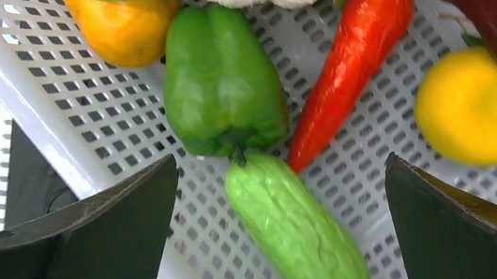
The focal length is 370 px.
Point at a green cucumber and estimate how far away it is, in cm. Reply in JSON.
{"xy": [301, 237], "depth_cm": 20.7}
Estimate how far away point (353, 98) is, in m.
0.239
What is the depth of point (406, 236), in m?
0.125
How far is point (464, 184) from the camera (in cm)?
25.4
